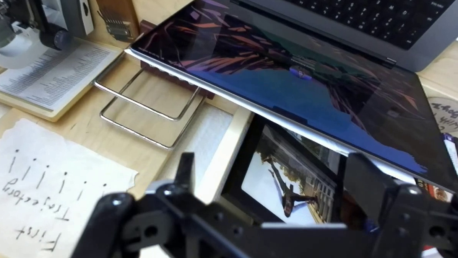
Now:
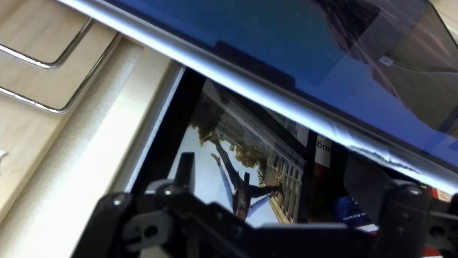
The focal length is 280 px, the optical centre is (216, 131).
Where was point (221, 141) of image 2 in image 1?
[274, 162]
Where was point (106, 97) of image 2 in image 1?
[193, 141]
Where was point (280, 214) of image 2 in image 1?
[316, 216]
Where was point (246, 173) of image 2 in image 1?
[291, 184]
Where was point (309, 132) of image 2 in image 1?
[338, 164]
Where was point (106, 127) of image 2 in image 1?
[223, 143]
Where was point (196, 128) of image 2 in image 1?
[259, 153]
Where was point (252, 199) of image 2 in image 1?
[295, 201]
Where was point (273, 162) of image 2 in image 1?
[310, 181]
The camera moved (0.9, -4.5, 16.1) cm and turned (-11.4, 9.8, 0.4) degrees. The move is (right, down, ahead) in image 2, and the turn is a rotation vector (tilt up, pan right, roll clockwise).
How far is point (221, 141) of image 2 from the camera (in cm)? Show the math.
Match in image 1: (274, 162)
Lens distortion: small
Corrected for the turn = (274, 162) rotated by (11.4, -9.8, -0.4) degrees = (225, 106)
Shift in y = 106 - 141 = -35 px
Pixels from centre = 106 - 131 = -25 px
Depth = (focal length * move down - pixels from centre * move ahead) / shift = (280 * (-4.5) - (-25) * 16.1) / (-35) = (-1260 - (-402.5)) / (-35) = -857.5 / (-35) = 24.5 cm
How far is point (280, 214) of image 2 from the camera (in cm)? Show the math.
Match in image 1: (316, 216)
Lens distortion: small
Corrected for the turn = (316, 216) rotated by (11.4, -9.8, -0.4) degrees = (262, 155)
Shift in y = 155 - 214 = -59 px
Pixels from centre = 155 - 131 = 24 px
Depth = (focal length * move down - pixels from centre * move ahead) / shift = (280 * (-4.5) - 24 * 16.1) / (-59) = (-1260 - 386.4) / (-59) = -1646.4 / (-59) = 27.9 cm
